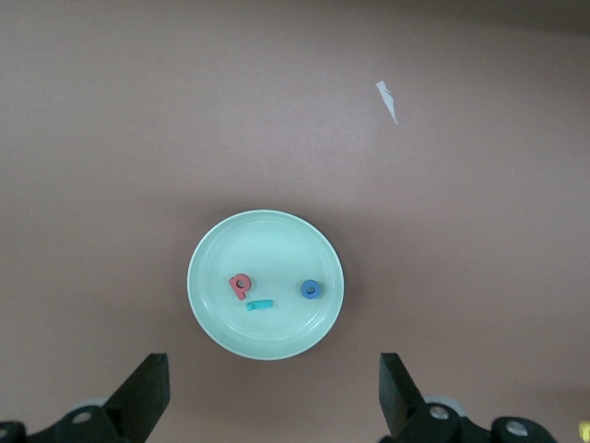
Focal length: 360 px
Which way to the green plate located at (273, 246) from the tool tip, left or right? Left
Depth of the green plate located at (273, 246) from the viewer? 46 cm
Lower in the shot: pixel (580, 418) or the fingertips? Pixel (580, 418)
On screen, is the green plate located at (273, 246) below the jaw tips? No
